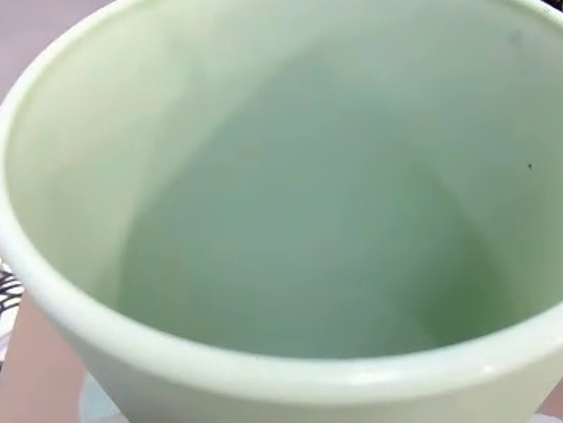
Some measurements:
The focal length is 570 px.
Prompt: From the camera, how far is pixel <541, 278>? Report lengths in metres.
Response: 0.099 m.

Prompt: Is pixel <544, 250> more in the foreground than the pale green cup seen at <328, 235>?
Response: Yes.

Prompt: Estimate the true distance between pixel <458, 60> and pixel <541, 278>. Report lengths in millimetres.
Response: 45 mm.

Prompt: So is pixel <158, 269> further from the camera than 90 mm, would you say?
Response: Yes.

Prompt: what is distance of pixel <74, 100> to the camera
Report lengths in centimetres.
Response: 9.1 cm.

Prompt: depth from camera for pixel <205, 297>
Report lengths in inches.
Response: 5.4 in.

